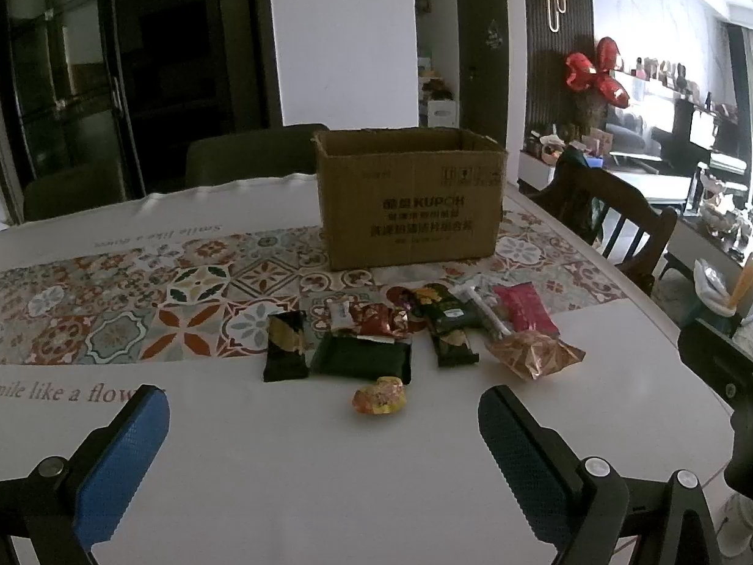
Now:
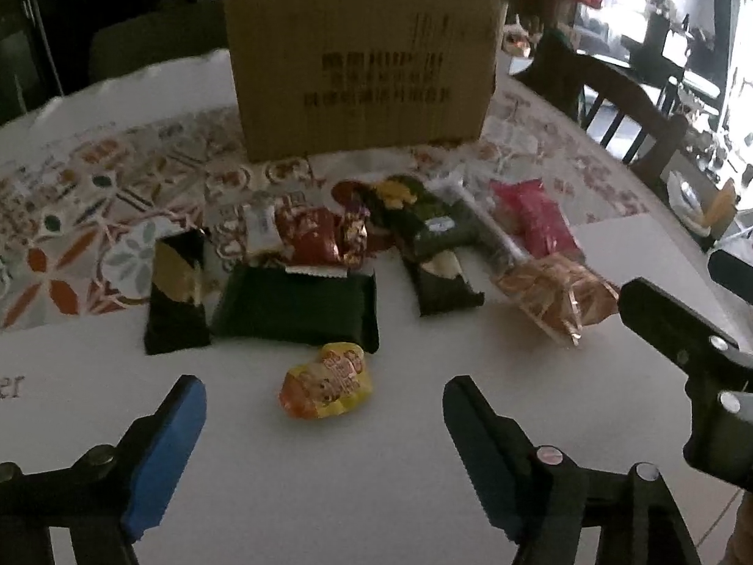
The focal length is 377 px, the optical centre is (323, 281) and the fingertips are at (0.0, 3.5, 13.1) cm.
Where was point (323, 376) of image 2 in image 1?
[377, 391]
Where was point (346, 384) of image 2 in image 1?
[391, 396]
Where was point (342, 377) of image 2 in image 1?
[389, 392]
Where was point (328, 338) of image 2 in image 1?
[381, 374]
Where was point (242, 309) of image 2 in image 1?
[329, 358]
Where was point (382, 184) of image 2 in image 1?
[420, 289]
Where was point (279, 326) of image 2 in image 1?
[352, 367]
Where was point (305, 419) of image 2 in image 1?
[366, 414]
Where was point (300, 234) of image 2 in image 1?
[366, 318]
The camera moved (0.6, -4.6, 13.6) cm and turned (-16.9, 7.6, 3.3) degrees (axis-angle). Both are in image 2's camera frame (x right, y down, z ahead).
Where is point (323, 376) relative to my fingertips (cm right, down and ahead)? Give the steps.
Match in image 1: (377, 391)
Lens distortion: small
Corrected for the turn = (377, 391) rotated by (16.9, -7.6, -3.3) degrees = (328, 275)
Shift in y = 275 - 376 = -101 px
Pixels from centre = 275 - 281 = -6 px
Depth = (focal length · move down - pixels from centre · move ahead) / shift = (377 · (-4.6) - (-6) · 13.6) / (-101) = (-1734.2 - (-81.6)) / (-101) = -1652.6 / (-101) = 16.4 cm
Right of the camera = (x - centre x) · depth / focal length = (323 - 323) · 16.4 / 377 = 0.0 cm
Down from the camera = (y - centre y) · depth / focal length = (376 - 281) · 16.4 / 377 = 4.1 cm
Offset = (right, down, depth) - fingertips = (0.0, 4.1, 16.4) - (0.0, 3.5, 13.1) = (0.0, 0.6, 3.3) cm
Between the fingers? no
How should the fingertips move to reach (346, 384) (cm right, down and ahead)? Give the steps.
Match in image 1: (391, 396)
Lens distortion: small
Corrected for the turn = (391, 396) rotated by (16.9, -7.6, -3.3) degrees = (341, 278)
Shift in y = 278 - 384 = -106 px
Pixels from centre = 278 - 281 = -3 px
Depth = (focal length · move down - pixels from centre · move ahead) / shift = (377 · (-4.6) - (-3) · 13.6) / (-106) = (-1734.2 - (-40.8)) / (-106) = -1693.4 / (-106) = 16.0 cm
Right of the camera = (x - centre x) · depth / focal length = (346 - 323) · 16.0 / 377 = 1.0 cm
Down from the camera = (y - centre y) · depth / focal length = (384 - 281) · 16.0 / 377 = 4.4 cm
Offset = (right, down, depth) - fingertips = (1.0, 4.4, 16.0) - (0.0, 3.5, 13.1) = (1.0, 0.9, 2.9) cm
Between the fingers? no
